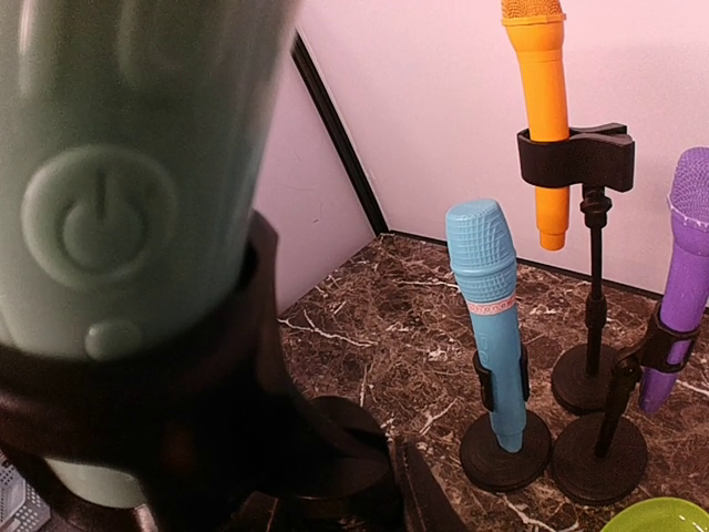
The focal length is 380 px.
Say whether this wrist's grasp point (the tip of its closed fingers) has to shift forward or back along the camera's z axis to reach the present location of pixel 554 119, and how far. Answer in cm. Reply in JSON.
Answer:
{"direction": "forward", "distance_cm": 14.7}

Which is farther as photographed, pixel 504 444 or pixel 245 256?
pixel 504 444

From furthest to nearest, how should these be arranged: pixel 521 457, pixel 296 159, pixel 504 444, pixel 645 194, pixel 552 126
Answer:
pixel 296 159, pixel 645 194, pixel 521 457, pixel 504 444, pixel 552 126

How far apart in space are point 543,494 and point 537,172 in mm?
333

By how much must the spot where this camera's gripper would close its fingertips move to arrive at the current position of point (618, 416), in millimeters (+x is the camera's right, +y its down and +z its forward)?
(242, 80, 163)

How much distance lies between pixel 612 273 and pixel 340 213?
0.65 meters

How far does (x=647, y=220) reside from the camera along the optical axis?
0.41 meters

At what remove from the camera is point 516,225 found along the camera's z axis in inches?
25.17

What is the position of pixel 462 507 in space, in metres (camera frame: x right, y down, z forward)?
(0.133, 0.270, 0.354)

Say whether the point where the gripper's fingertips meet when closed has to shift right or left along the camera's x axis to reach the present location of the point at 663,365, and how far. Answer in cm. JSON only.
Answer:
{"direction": "right", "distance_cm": 23.5}

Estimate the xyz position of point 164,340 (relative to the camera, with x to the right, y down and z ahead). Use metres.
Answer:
(-0.027, 0.011, 0.052)

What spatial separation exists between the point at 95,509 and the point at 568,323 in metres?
0.58

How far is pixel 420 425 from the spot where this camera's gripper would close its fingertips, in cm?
42.6

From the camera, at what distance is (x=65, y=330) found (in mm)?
45

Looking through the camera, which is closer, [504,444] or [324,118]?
[504,444]

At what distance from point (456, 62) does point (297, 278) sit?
0.61 metres

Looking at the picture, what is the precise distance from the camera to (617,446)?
305mm

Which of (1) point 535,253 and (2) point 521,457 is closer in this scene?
(2) point 521,457

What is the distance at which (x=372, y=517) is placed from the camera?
0.07 m

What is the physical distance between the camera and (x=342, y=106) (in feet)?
2.73

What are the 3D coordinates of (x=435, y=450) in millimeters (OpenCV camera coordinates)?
(116, 232, 432)

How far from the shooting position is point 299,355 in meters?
0.71

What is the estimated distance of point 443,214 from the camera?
0.79 m

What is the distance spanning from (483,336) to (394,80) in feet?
1.86

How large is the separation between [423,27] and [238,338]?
63.3 cm

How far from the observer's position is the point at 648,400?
23.7 centimetres

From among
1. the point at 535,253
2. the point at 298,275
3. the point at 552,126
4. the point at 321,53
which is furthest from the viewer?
the point at 298,275
